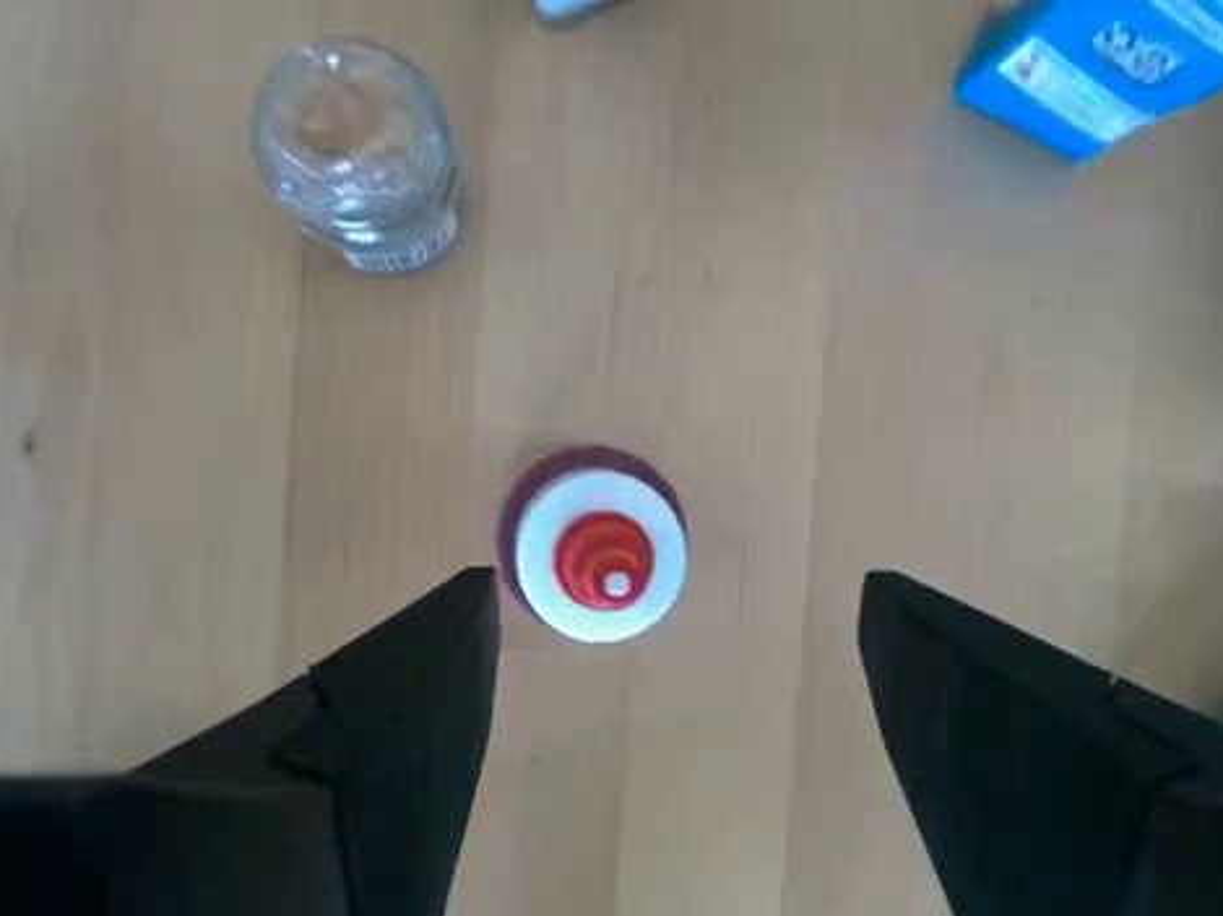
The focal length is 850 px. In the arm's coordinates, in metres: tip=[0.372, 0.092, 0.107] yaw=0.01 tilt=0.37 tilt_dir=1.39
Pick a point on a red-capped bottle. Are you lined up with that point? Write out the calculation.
Red-capped bottle: at (602, 558)
Where the gripper would land: (670, 585)
Gap right in the picture ≈ -0.010 m
Gap up in the picture ≈ 0.005 m
Picture right, in the arm's axes = (cos(yaw), sin(yaw)) = (cos(0.01), sin(0.01)) = (1.000, 0.010)
Picture up, in the arm's axes = (-sin(yaw), cos(yaw)) = (-0.010, 1.000)
Move = gap right · picture right + gap up · picture up = -0.010 · (1.000, 0.010) + 0.005 · (-0.010, 1.000) = (-0.010, 0.005) m
New position = tip + move = (0.372, 0.092) + (-0.010, 0.005) = (0.362, 0.097) m
Distance to move = √((-0.010)² + 0.005²) = 0.011 m
Lined up (within 0.02 m)? 0.011 < 0.02, so yes
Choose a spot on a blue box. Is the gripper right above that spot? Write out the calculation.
Blue box: at (1135, 63)
Where the gripper would land: (670, 585)
Gap right in the picture ≈ 0.111 m
Gap up in the picture ≈ 0.108 m
Picture right, in the arm's axes = (cos(yaw), sin(yaw)) = (cos(0.01), sin(0.01)) = (1.000, 0.010)
Picture up, in the arm's axes = (-sin(yaw), cos(yaw)) = (-0.010, 1.000)
Move = gap right · picture right + gap up · picture up = 0.111 · (1.000, 0.010) + 0.108 · (-0.010, 1.000) = (0.110, 0.109) m
New position = tip + move = (0.372, 0.092) + (0.110, 0.109) = (0.482, 0.201) m
Distance to move = √(0.110² + 0.109²) = 0.155 m
Lined up (within 0.02 m)? 0.155 ≥ 0.02, so no
